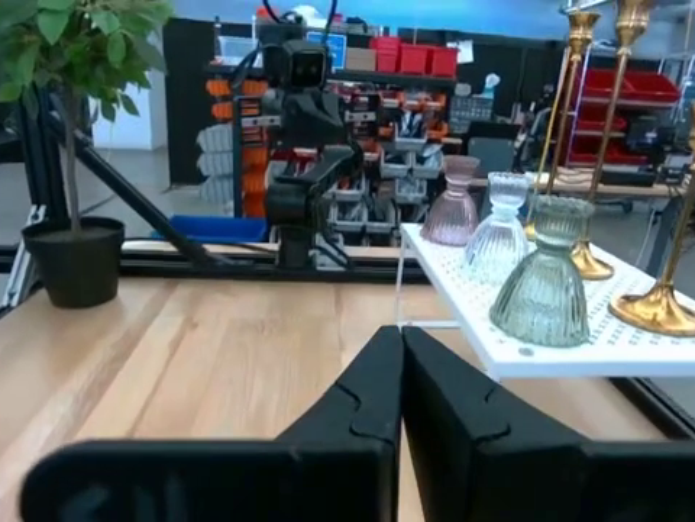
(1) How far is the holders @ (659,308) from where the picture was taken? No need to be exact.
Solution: around 14 in
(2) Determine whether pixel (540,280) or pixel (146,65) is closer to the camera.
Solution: pixel (540,280)
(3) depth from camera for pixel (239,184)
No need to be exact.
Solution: around 110 in
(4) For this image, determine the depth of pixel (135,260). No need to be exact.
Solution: around 30 in
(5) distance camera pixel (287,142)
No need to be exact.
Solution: around 22 in
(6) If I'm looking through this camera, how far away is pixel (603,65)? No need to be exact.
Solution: around 182 in
